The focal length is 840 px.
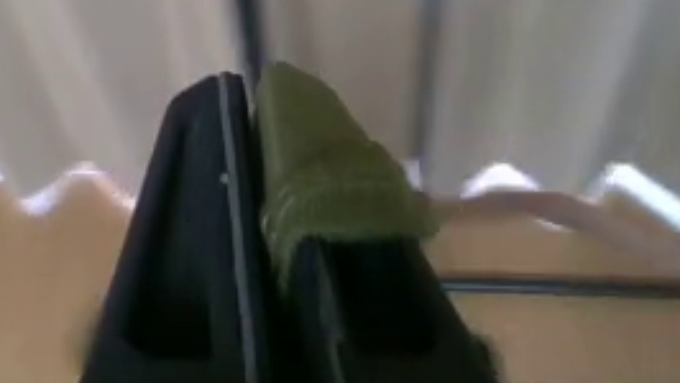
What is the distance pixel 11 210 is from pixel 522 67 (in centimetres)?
83.1

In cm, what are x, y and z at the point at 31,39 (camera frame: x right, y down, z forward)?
(-41.0, -20.5, 106.8)

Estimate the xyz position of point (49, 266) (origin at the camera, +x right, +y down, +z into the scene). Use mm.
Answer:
(-459, 120, 1293)

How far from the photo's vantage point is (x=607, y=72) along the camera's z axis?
3.401 ft

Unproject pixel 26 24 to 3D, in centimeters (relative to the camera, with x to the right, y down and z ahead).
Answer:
(-40.5, -22.0, 103.6)

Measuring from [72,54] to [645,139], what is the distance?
78.3cm

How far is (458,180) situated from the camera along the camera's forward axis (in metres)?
1.30

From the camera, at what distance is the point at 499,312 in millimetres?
1243

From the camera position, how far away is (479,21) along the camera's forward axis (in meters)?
0.98

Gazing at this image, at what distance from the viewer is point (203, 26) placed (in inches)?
39.10

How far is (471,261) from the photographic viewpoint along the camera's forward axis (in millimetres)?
1289

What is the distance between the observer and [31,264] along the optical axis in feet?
4.25

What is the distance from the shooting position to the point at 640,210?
1318 millimetres

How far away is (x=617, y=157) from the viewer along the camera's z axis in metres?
1.25
